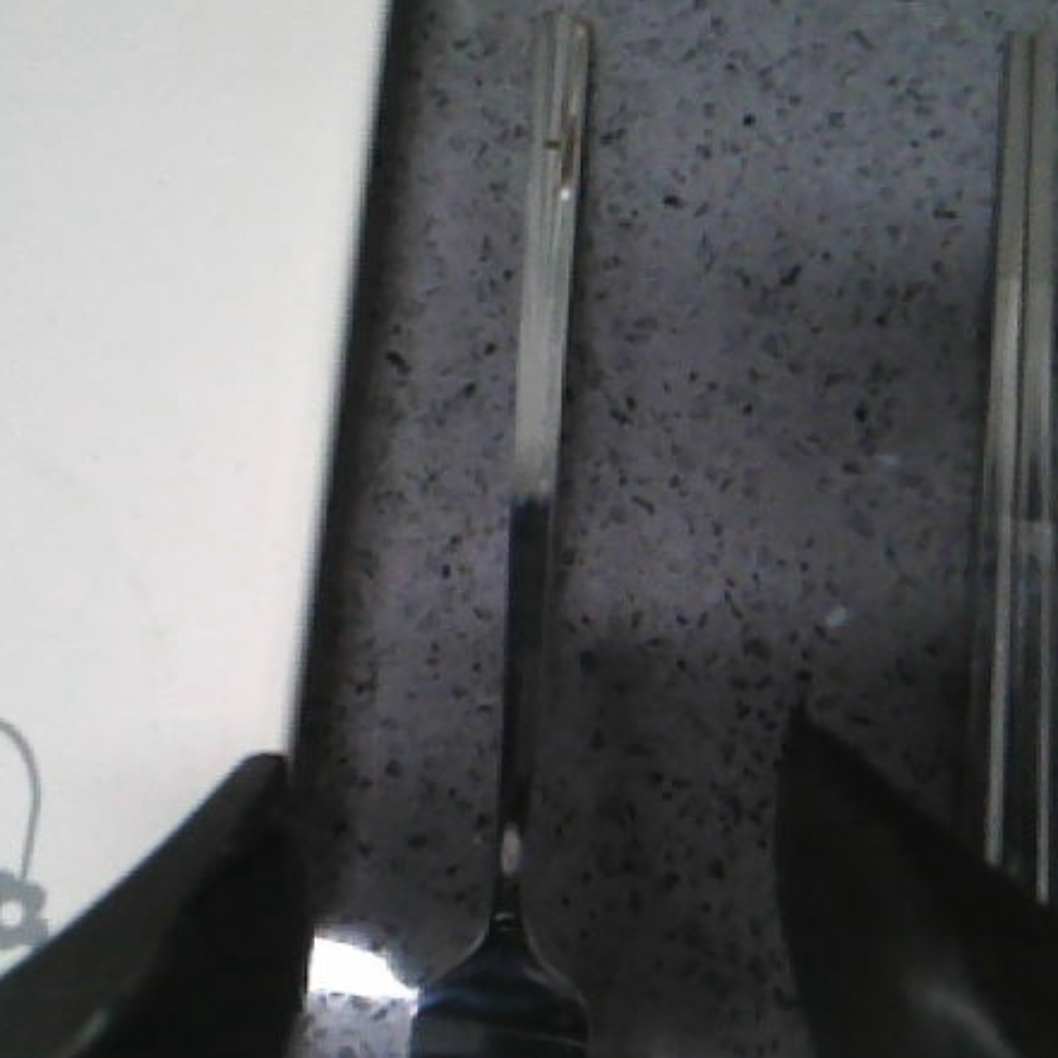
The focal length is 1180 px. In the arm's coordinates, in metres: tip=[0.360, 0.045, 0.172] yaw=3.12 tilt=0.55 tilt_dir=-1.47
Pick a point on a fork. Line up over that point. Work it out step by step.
Fork: at (500, 1030)
Spot straight below the gripper: (574, 795)
Error right in the image ≈ -0.009 m
Error up in the image ≈ -0.028 m
Image right, in the arm's axes = (cos(yaw), sin(yaw)) = (cos(3.12), sin(3.12)) = (-1.000, 0.022)
Image up, in the arm's axes = (-sin(yaw), cos(yaw)) = (-0.022, -1.000)
Move = error right * image right + error up * image up = -0.009 * (-1.000, 0.022) + (-0.028) * (-0.022, -1.000) = (0.010, 0.028) m
Target = tip + move = (0.360, 0.045) + (0.010, 0.028) = (0.370, 0.073) m
Length of the move = sqrt(0.010^2 + 0.028^2) = 0.030 m
Lined up before the move (within 0.02 m)? 0.030 >= 0.02, so no
